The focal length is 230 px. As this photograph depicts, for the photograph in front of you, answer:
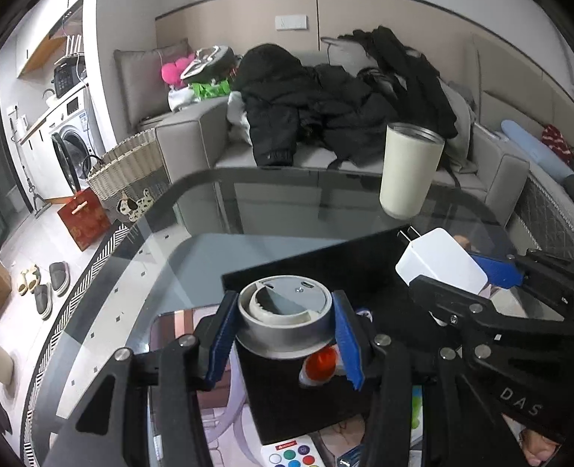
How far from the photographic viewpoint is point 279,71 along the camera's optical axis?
767mm

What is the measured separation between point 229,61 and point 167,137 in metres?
0.613

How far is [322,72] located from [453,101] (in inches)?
20.61

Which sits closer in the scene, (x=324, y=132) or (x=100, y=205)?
(x=324, y=132)

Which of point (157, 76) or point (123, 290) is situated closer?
point (123, 290)

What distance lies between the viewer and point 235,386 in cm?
15.4

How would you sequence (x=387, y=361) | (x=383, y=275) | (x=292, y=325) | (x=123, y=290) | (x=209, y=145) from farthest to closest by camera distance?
1. (x=209, y=145)
2. (x=123, y=290)
3. (x=383, y=275)
4. (x=292, y=325)
5. (x=387, y=361)

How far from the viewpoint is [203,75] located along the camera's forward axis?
2.741 ft

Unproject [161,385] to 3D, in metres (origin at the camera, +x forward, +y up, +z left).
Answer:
(0.049, -0.044, 0.037)

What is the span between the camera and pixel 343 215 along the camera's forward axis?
0.334 metres

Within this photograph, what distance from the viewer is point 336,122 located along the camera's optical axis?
26.77 inches

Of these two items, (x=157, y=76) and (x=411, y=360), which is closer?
(x=411, y=360)

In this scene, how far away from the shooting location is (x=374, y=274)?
0.209 m

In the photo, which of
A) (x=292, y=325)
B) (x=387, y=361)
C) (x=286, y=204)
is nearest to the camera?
(x=387, y=361)

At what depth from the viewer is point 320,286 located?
117 mm

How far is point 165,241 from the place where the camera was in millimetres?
313

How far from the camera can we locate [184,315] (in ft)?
0.673

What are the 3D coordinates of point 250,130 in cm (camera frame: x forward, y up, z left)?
(71.6, 35.1, 12.5)

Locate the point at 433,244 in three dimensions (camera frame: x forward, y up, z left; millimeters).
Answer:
(117, -6, -88)

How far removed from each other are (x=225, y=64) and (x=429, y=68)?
2.942 feet

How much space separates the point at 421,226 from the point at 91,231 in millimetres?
1425

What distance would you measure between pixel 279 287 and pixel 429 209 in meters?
0.335

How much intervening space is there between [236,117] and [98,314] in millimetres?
768
